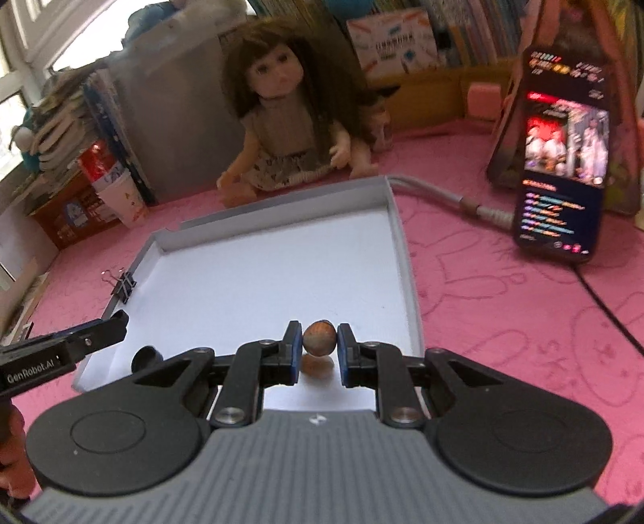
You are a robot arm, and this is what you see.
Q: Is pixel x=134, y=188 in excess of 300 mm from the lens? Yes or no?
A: yes
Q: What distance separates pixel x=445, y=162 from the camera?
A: 336 mm
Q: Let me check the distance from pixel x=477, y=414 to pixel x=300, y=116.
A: 366 mm
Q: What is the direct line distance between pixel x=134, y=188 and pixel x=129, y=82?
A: 201 mm
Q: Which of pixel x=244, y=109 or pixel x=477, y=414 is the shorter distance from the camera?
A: pixel x=477, y=414
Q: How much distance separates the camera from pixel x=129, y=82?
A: 389 mm
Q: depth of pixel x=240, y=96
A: 337 mm
